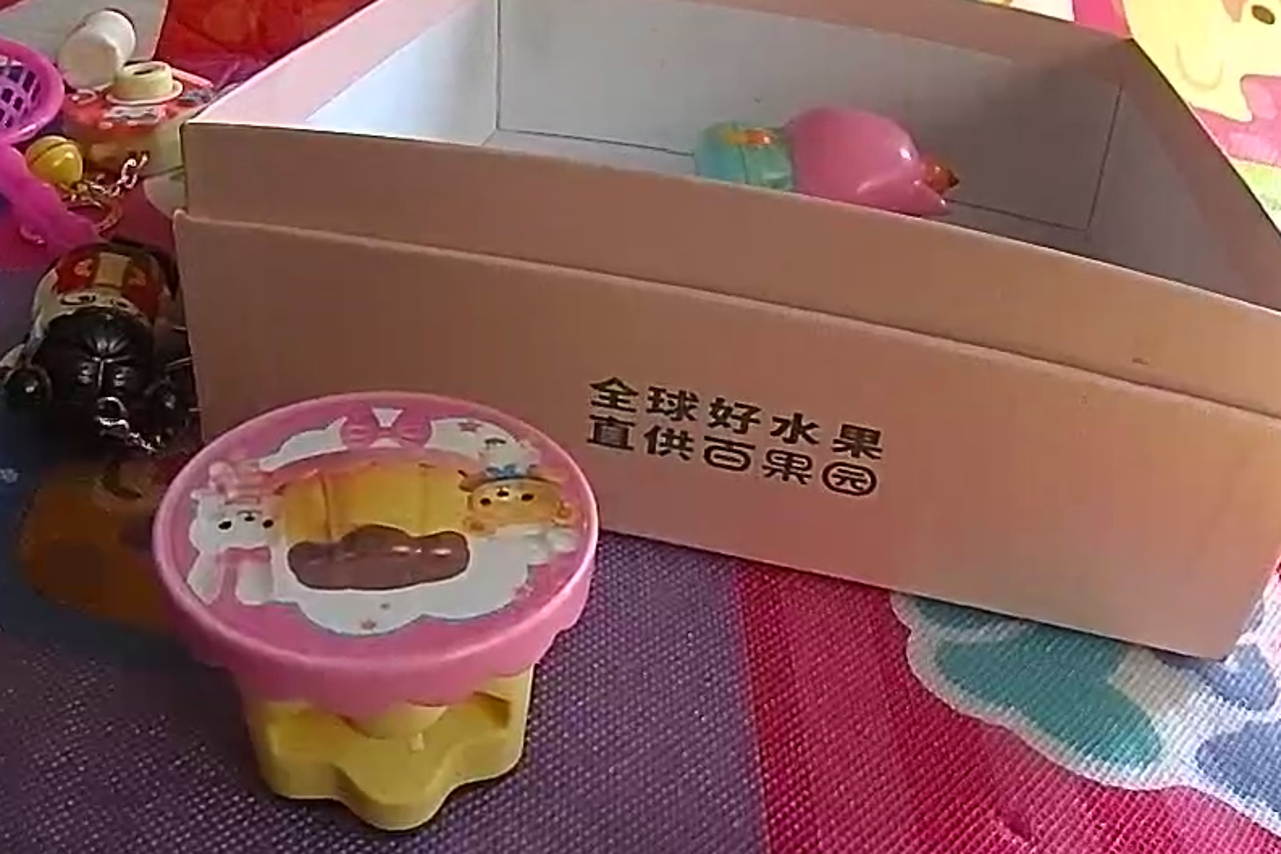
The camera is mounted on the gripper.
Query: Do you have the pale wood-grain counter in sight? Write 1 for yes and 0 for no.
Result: 0
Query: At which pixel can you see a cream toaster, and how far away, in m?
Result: The camera can't see the cream toaster from here.
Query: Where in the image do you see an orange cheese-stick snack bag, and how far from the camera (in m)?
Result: I don't see any orange cheese-stick snack bag in this image.
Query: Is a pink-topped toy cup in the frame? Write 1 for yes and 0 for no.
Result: 1
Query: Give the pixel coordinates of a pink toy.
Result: <853, 157>
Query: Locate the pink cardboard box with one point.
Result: <740, 456>
